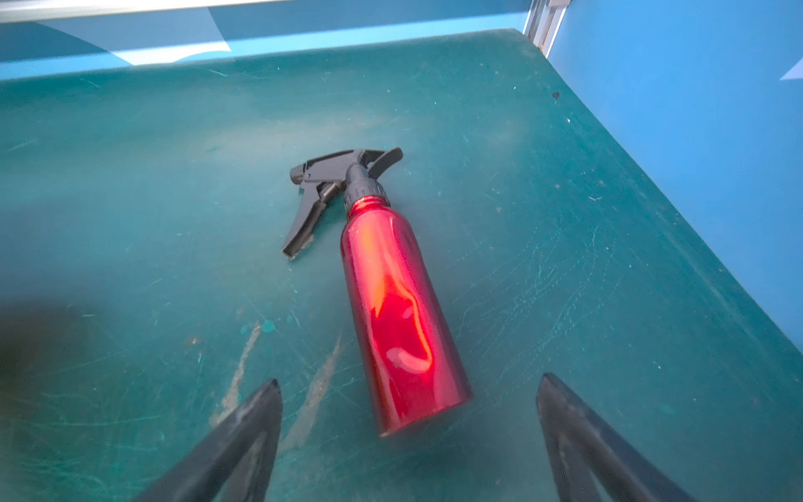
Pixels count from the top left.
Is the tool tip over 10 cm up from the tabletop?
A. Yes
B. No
B. No
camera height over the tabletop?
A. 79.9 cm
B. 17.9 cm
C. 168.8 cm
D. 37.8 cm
B. 17.9 cm
